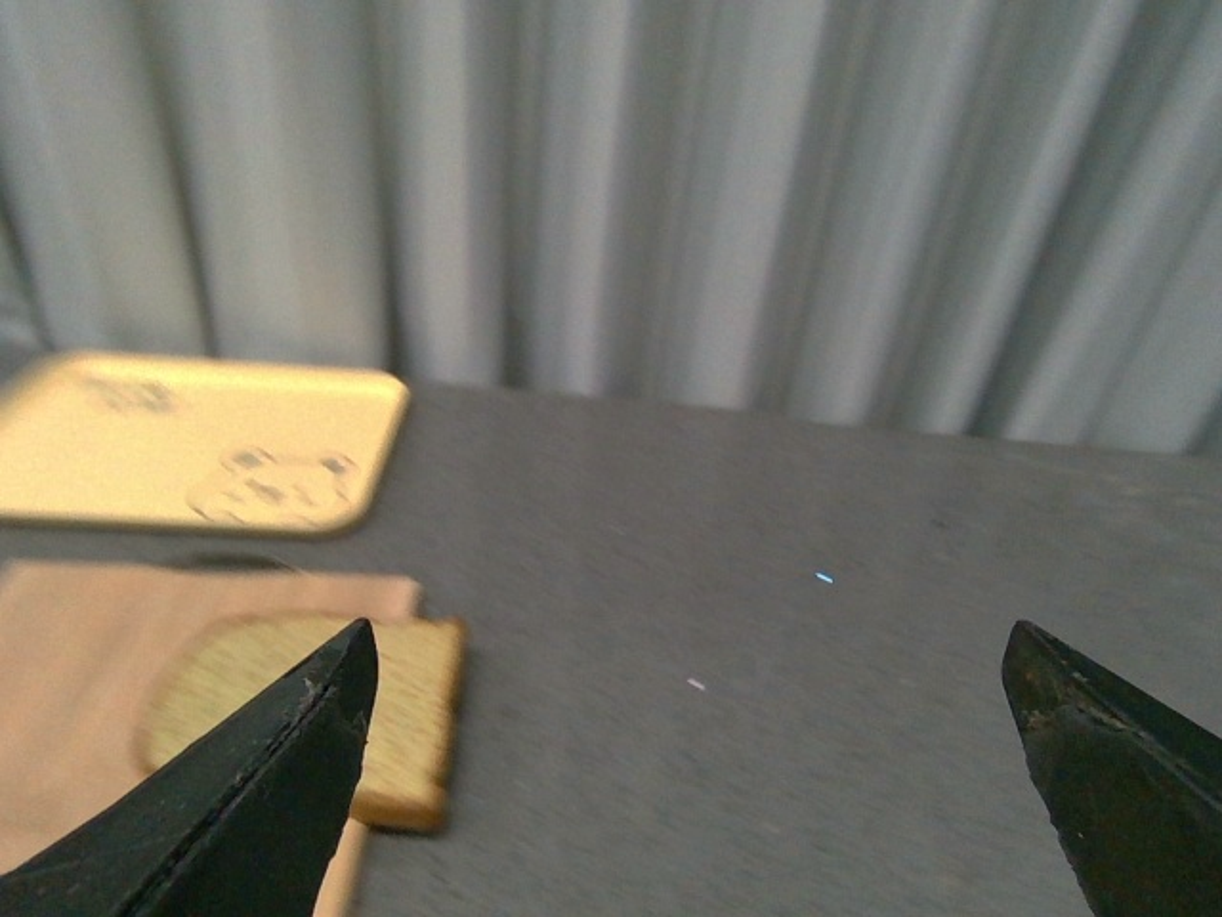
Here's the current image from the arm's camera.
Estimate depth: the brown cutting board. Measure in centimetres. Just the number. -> 40.9
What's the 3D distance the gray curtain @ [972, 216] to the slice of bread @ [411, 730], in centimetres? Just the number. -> 62.3
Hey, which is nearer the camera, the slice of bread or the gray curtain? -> slice of bread
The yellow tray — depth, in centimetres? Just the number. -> 59.3
